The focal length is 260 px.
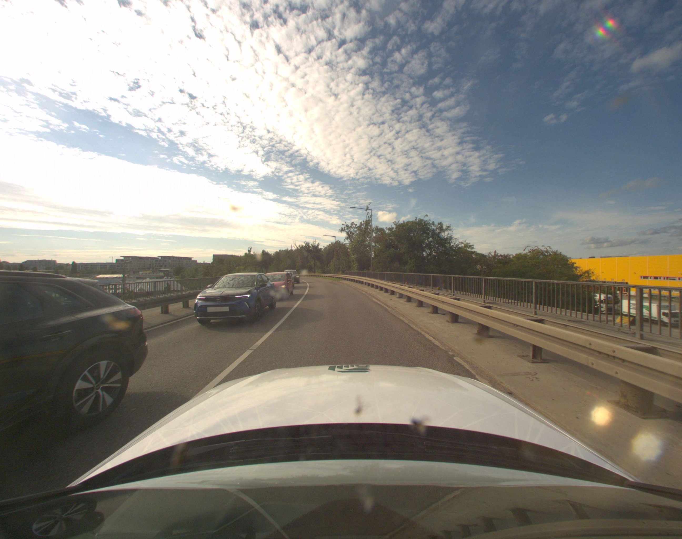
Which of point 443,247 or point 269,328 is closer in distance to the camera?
point 269,328

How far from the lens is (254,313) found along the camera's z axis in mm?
7555

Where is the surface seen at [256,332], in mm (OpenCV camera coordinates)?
(-2261, 1597, 6443)

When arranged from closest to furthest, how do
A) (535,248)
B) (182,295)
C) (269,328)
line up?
(269,328)
(182,295)
(535,248)

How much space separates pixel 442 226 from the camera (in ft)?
105

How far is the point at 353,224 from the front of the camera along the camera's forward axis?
146 ft

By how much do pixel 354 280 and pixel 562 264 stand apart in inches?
1131

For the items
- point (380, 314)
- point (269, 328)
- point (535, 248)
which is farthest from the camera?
point (535, 248)

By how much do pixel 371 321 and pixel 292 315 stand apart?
2.81 meters

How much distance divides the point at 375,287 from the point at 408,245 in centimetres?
1520

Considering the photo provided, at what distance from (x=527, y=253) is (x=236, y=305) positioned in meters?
39.7

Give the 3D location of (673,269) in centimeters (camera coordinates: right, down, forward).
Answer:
(9936, 60, 7729)

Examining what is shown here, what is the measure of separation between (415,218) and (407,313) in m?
27.7

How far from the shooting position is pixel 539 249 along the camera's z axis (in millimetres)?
34098

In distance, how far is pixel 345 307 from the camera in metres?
10.00

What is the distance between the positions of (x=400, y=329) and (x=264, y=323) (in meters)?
3.91

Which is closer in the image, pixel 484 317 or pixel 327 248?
pixel 484 317

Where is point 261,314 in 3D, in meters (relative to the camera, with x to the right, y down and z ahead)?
(-2.81, 1.53, 8.51)

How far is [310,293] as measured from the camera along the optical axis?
16273 millimetres

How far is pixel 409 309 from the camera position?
8456 mm

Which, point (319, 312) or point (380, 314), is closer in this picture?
point (380, 314)

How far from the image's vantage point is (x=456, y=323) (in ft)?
20.2

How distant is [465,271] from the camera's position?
2981cm
